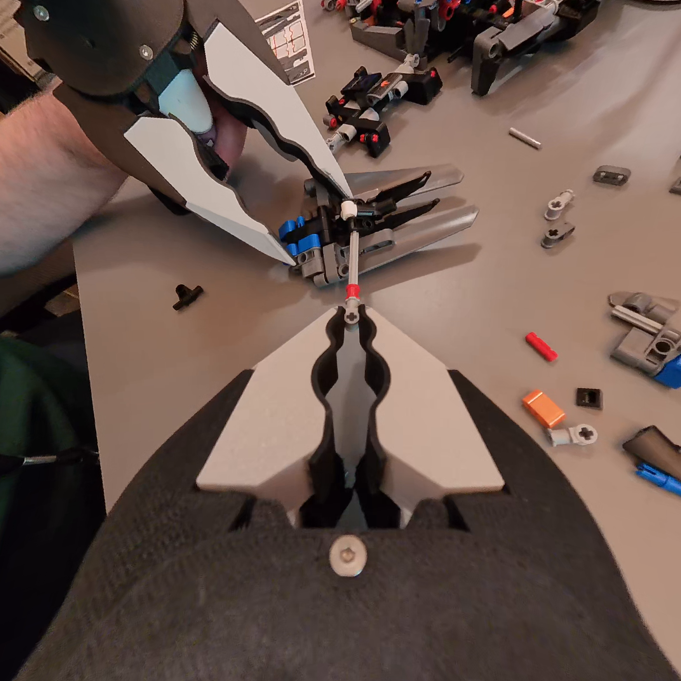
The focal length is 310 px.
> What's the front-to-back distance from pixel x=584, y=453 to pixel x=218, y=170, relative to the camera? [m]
~0.07m
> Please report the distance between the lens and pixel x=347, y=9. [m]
~0.30m
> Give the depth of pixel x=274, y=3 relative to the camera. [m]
~0.37m
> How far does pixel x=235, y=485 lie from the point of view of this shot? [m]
~0.06m
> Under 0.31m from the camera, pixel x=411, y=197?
Yes
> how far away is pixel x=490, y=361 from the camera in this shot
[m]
~0.15m
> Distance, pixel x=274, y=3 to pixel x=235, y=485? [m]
~0.53m
